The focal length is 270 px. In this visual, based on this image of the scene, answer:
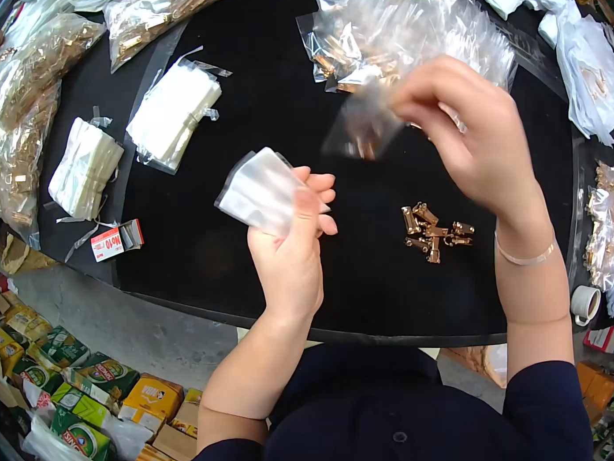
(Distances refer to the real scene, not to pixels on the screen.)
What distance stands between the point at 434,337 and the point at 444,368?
1.101 metres

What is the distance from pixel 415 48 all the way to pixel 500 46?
15.3cm

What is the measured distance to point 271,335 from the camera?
0.229 m

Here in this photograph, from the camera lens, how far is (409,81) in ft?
0.458

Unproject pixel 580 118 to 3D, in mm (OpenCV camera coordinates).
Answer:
(482, -208, 262)

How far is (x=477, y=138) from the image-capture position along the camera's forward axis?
12.7 cm

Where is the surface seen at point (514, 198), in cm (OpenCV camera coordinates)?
(13.2, -2.1, 13.5)

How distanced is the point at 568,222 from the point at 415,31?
42.1 centimetres

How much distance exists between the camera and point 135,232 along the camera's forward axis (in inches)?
9.94

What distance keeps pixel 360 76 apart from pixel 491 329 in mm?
380

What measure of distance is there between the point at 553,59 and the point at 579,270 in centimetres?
44.9

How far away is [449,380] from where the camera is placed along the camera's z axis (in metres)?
1.129

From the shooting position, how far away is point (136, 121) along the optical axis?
220mm

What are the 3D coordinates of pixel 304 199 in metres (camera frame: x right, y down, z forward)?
(-0.002, -0.024, 0.204)

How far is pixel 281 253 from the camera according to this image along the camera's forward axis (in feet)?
0.699

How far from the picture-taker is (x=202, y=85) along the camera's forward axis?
22.9cm

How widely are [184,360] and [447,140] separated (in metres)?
1.279

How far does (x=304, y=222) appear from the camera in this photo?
21.1 cm
